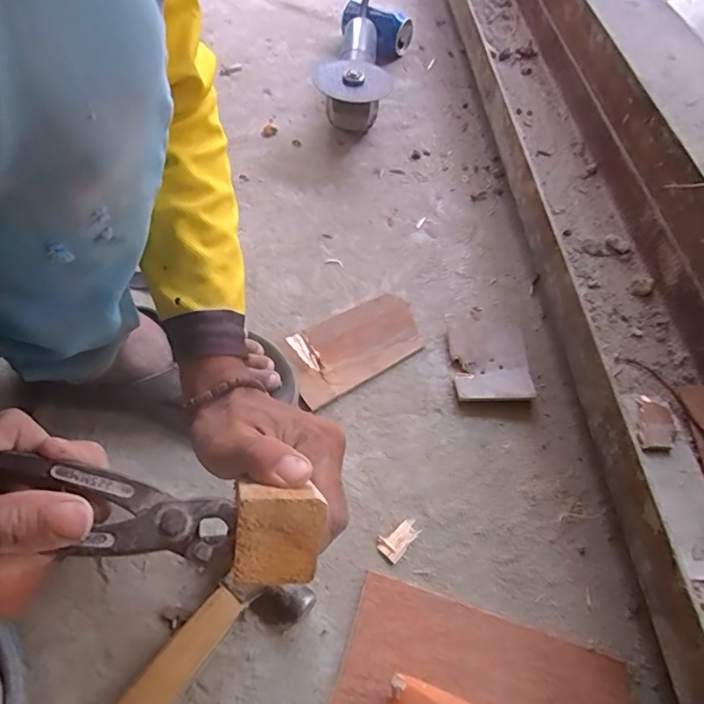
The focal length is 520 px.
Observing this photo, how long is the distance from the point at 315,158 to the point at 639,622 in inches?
24.83

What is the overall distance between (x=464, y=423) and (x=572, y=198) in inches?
12.73

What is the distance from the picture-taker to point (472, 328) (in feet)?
1.809

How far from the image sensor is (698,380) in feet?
1.542

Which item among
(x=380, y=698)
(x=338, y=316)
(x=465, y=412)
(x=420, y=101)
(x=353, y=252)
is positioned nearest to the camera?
(x=380, y=698)

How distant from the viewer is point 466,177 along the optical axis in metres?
0.700

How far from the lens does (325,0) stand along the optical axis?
1001 mm

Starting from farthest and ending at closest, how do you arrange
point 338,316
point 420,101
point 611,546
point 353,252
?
point 420,101
point 353,252
point 338,316
point 611,546

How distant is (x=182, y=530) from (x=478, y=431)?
321 millimetres

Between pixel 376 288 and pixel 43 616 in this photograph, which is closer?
pixel 43 616

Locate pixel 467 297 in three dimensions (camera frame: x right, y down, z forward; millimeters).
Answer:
(127, -60, 576)

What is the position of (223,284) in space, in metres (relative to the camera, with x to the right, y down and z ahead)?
(-0.081, -0.043, 0.329)

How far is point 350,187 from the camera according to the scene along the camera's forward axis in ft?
2.221

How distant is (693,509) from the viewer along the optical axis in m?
0.387

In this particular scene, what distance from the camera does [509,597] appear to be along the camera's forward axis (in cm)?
40.5

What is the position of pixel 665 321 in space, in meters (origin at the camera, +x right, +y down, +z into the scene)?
(0.307, -0.030, 0.511)

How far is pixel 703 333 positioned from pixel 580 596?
10.23 inches

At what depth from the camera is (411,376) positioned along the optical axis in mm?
519

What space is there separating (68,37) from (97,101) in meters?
0.018

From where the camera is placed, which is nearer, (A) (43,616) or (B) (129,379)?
(A) (43,616)

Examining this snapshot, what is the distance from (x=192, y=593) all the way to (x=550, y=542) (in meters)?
0.288

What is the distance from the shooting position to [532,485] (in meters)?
0.454

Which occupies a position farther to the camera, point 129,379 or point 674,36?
point 674,36
